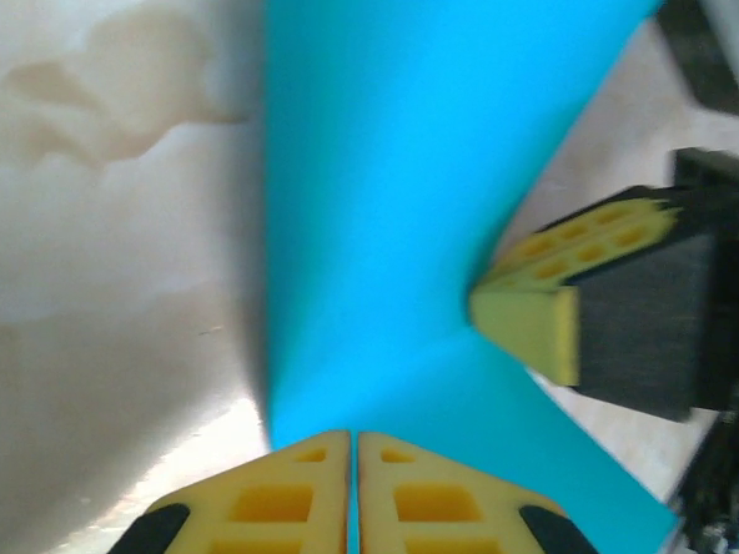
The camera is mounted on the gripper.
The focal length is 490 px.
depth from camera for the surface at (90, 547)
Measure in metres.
0.095
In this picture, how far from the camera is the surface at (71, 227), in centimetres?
9.1
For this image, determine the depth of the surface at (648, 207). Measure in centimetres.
15.0
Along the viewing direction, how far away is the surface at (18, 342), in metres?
0.086
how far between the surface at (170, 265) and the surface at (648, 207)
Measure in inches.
5.3
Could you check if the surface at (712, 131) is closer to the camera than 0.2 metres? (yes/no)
No
